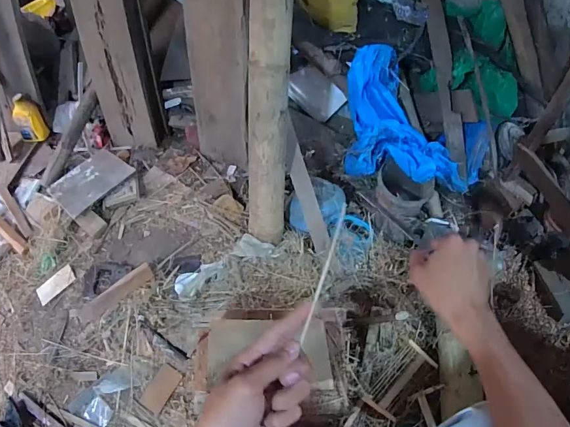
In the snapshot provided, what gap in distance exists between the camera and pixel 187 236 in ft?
3.53

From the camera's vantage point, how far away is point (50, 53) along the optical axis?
4.334 ft

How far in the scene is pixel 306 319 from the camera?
329 mm

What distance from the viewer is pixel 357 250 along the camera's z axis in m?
0.95

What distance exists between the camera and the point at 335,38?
97.4 cm

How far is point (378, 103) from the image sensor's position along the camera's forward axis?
95.1cm

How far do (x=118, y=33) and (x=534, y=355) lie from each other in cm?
135.4

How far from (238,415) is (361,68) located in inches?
34.08

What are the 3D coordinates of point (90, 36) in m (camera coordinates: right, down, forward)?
(-0.574, -0.540, 1.012)

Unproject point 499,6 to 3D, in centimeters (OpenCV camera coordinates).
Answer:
(66.3, -66.8, 100.9)

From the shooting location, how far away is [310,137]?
116.7 cm

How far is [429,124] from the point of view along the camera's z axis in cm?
116.2

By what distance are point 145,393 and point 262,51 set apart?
0.78 m

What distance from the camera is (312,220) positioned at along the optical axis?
3.245ft

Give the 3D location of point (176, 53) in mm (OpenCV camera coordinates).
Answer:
(-359, -542, 1236)

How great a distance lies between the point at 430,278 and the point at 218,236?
2.394 feet

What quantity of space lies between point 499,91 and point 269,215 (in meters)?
0.73
